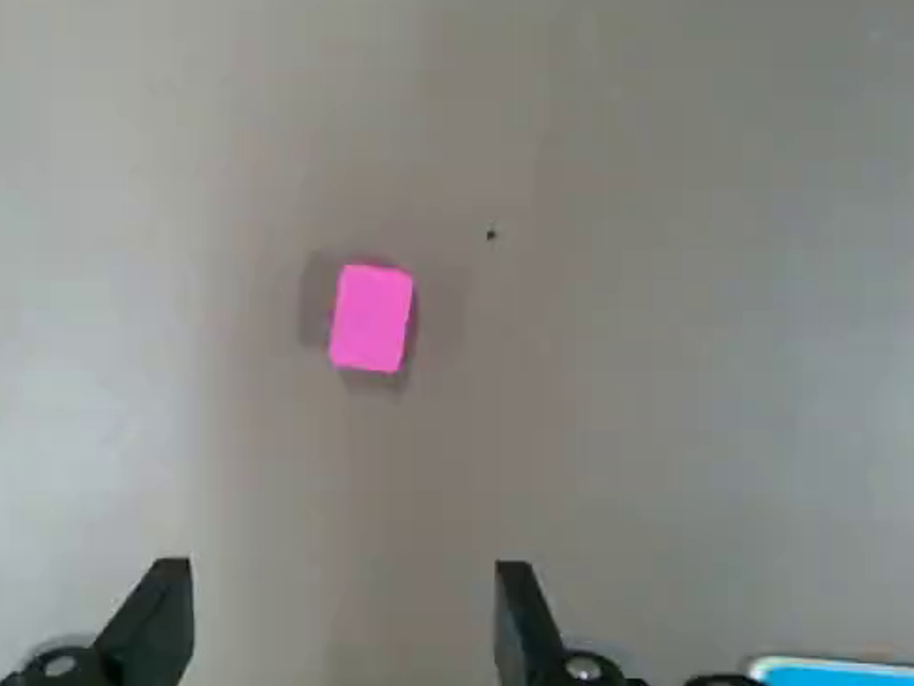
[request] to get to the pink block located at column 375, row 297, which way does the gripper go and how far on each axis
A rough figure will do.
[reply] right: 0.00 metres, up: 0.06 metres, forward: 0.09 metres
